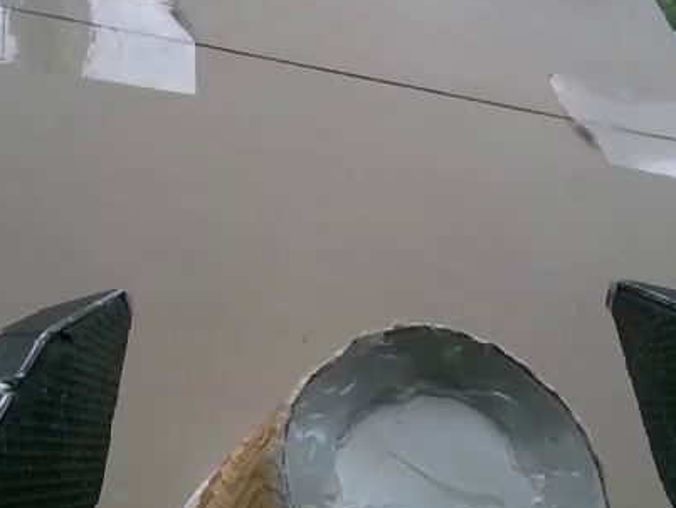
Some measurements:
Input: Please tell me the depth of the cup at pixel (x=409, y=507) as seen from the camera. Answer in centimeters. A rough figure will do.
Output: 10 centimeters
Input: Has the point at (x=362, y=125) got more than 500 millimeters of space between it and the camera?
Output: no
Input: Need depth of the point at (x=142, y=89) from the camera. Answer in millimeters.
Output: 228 millimeters
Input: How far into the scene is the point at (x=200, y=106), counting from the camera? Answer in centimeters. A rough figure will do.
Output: 23 centimeters
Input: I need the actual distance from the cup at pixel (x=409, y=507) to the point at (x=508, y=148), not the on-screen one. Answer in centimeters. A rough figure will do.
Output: 19 centimeters
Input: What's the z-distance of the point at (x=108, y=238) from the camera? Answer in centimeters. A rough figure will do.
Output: 19 centimeters
